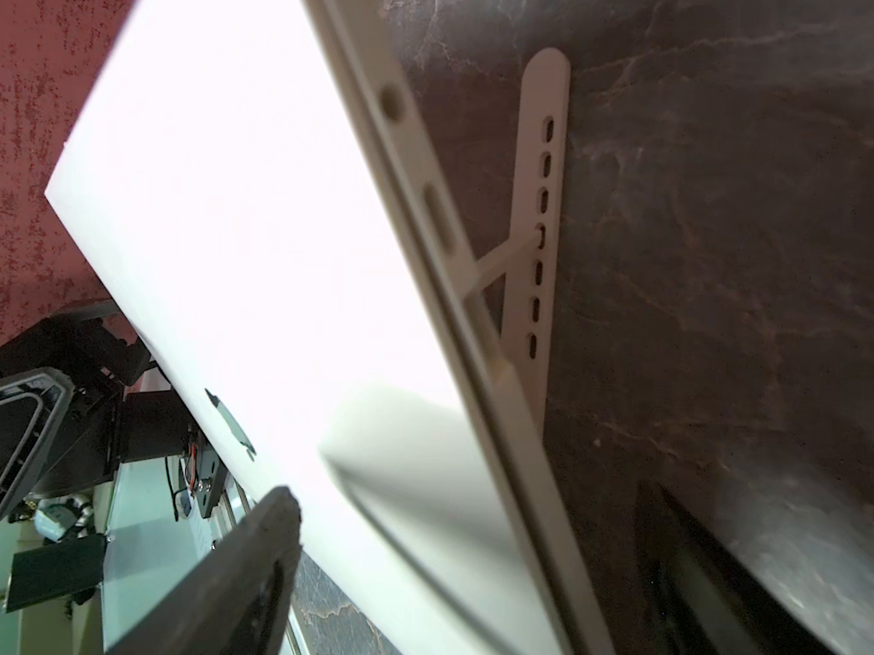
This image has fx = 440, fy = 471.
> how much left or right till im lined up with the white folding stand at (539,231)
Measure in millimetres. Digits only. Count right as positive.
31
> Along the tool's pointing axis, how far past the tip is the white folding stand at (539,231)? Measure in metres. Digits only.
0.103
